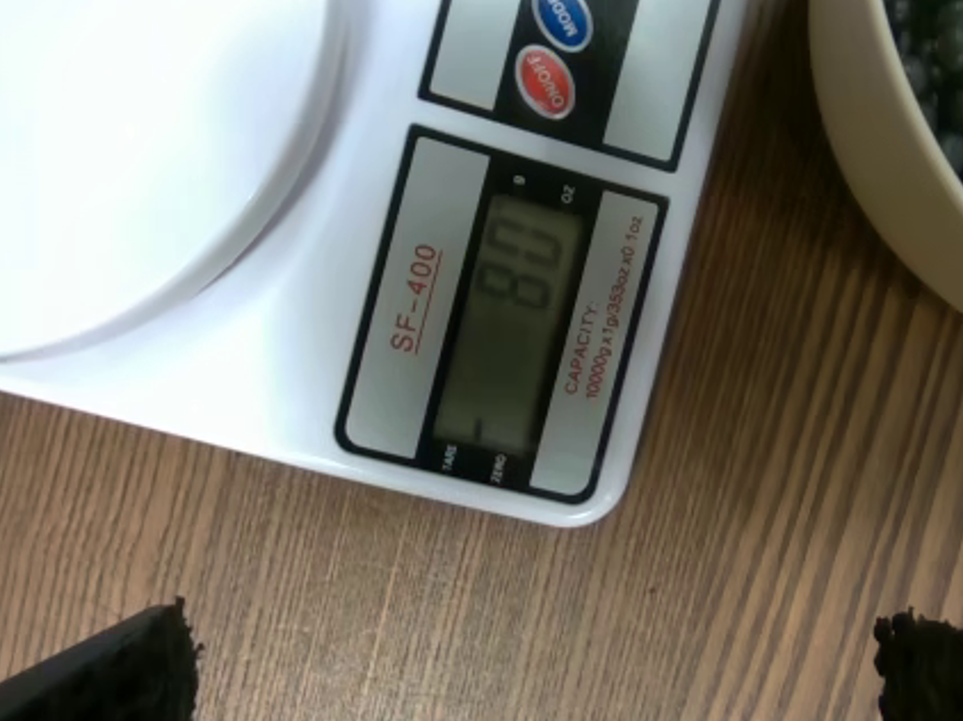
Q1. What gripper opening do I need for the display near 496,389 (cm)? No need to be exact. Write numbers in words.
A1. Two centimetres.

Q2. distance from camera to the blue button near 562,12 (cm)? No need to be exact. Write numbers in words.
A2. Fifteen centimetres.

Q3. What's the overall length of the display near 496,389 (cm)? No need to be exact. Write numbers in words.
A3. Five centimetres.

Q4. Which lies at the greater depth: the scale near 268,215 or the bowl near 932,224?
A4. The scale.

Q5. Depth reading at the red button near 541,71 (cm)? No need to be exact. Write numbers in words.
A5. Fifteen centimetres.

